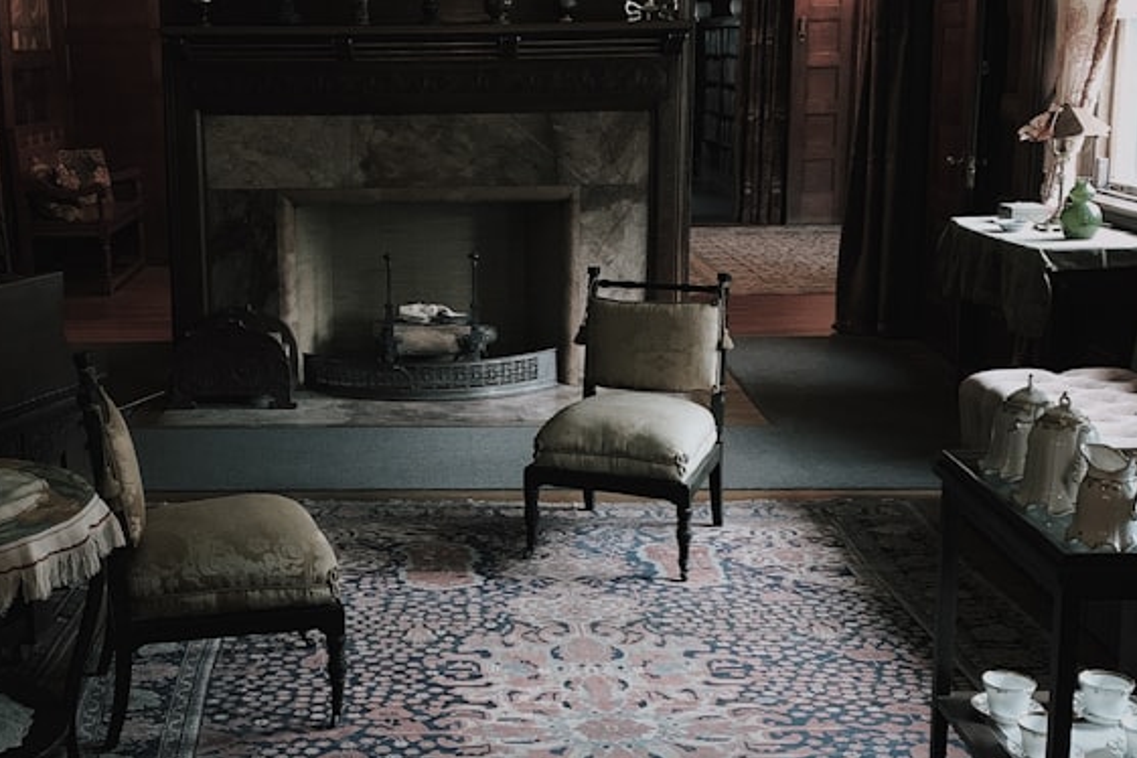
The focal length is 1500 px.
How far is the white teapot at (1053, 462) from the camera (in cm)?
297.1
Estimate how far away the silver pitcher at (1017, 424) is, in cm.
319.3
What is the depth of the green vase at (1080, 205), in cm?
594.5
